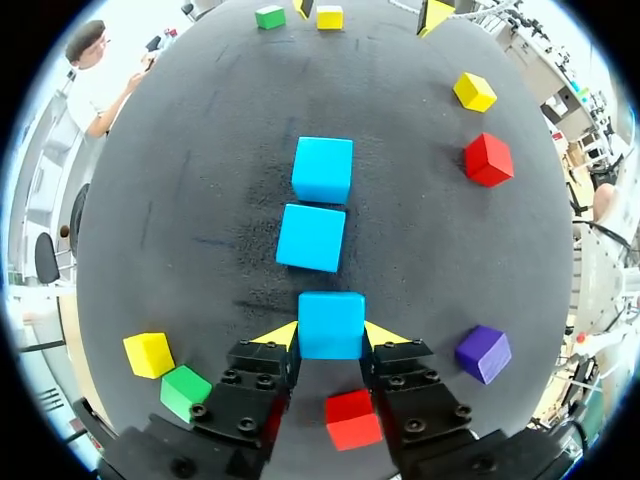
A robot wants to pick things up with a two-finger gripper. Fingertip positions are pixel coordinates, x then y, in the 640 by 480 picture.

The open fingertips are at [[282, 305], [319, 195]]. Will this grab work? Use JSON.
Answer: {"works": false, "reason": "blocked"}

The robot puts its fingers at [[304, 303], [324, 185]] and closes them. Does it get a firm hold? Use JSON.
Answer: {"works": false, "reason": "blocked"}

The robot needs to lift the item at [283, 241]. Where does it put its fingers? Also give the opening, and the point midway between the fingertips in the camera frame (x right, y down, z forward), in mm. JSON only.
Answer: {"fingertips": [[269, 235], [357, 249]], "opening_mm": 53, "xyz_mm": [-10, -2, 122]}

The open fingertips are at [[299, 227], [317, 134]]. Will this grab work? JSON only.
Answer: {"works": false, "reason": "blocked"}

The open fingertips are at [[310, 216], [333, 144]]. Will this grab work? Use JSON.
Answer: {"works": false, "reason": "blocked"}

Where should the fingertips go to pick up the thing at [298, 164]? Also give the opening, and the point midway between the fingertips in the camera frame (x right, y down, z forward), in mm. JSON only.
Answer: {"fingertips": [[281, 177], [364, 180]], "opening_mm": 52, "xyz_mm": [-4, -42, 127]}

